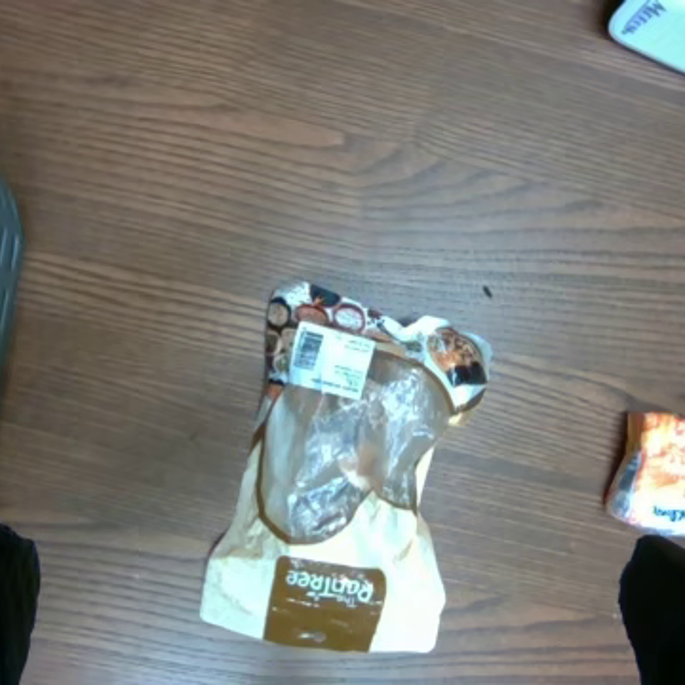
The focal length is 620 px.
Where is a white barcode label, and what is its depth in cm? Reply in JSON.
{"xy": [332, 352], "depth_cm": 37.9}
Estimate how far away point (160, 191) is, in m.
0.40
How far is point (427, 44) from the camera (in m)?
0.42
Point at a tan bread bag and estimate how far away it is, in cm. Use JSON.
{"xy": [324, 573], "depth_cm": 37.4}
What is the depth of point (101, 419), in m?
0.39
